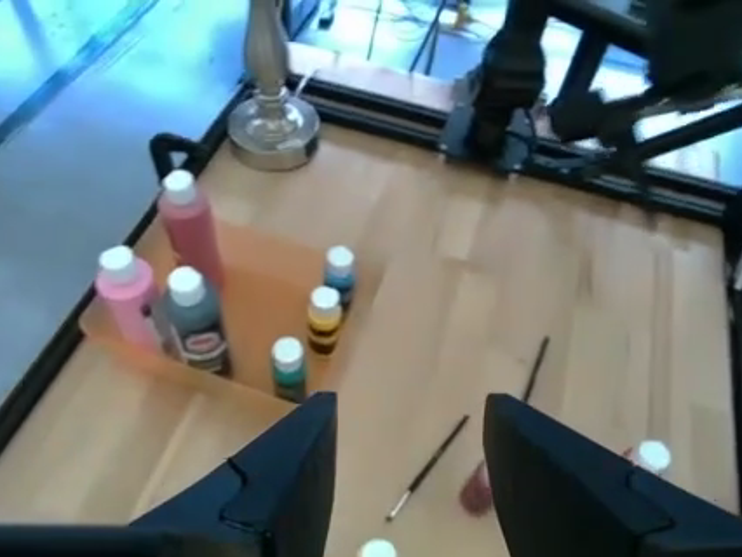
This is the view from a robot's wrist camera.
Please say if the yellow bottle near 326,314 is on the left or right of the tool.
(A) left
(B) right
A

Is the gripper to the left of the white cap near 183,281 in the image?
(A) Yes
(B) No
B

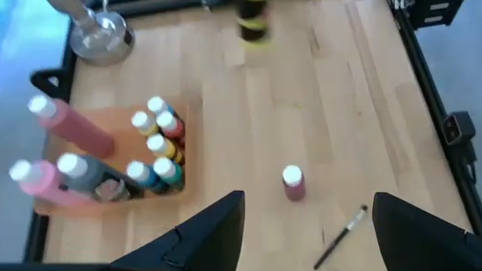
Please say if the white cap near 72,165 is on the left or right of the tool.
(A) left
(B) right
A

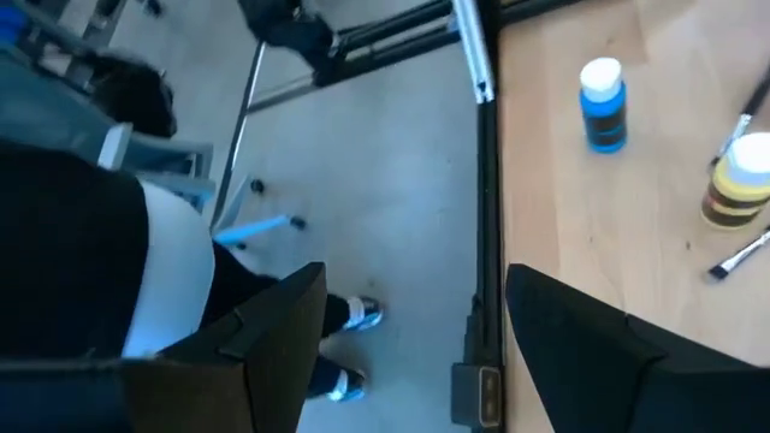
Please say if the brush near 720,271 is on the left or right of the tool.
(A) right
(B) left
A

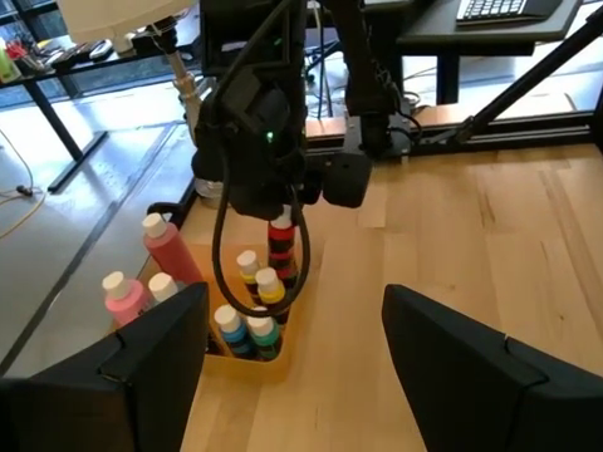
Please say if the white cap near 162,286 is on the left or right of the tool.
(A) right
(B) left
B

